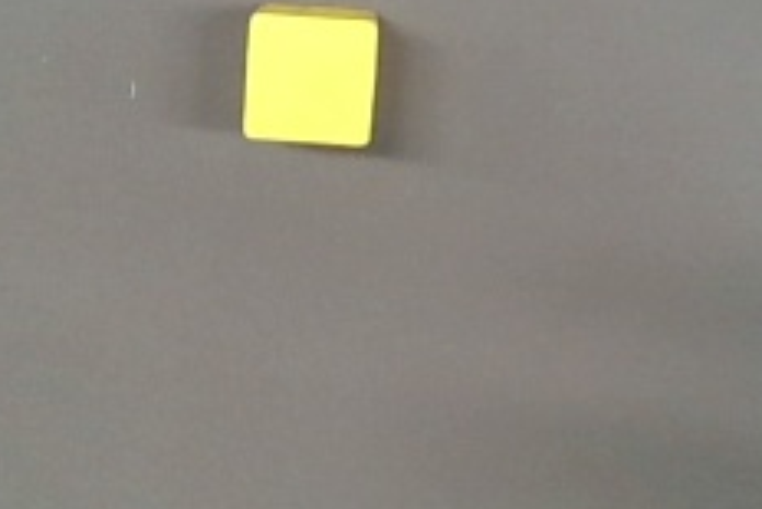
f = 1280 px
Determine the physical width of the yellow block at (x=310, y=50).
1.9 in
